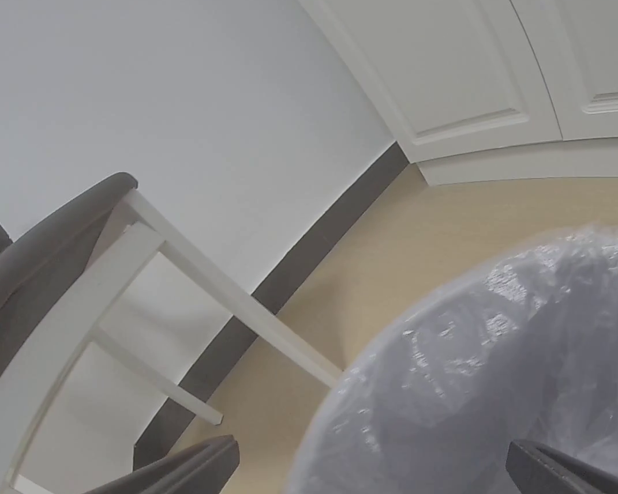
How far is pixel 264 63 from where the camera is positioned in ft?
2.584

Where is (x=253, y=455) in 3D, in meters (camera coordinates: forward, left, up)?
(0.477, 0.120, -0.380)

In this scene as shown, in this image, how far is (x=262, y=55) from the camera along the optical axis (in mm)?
782

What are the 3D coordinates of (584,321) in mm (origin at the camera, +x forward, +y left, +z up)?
(102, -132, -32)

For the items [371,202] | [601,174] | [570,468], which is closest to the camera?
[570,468]

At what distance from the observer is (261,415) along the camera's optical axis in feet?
1.807

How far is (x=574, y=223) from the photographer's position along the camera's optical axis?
36.5 centimetres

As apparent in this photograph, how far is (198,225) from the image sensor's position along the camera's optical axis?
29.39 inches

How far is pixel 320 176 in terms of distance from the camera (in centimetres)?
88.0

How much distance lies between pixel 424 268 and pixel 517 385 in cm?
43.8

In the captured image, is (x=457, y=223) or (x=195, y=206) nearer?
(x=457, y=223)

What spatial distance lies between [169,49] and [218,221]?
46.5cm

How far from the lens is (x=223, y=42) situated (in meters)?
0.736

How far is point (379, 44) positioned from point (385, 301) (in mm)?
527

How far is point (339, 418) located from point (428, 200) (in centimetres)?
70.7

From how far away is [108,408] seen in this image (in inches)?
25.29

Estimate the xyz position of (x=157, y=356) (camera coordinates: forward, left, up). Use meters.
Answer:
(0.703, 0.396, -0.262)

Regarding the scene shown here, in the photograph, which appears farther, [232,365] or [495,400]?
[232,365]

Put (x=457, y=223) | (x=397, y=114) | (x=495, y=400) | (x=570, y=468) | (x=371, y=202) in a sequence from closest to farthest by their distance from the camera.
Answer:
(x=570, y=468) < (x=495, y=400) < (x=457, y=223) < (x=397, y=114) < (x=371, y=202)

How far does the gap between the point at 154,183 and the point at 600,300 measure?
2.641 ft

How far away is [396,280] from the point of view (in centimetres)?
57.9

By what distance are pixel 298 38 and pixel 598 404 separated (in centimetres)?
103.1

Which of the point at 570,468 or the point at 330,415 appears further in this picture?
the point at 330,415
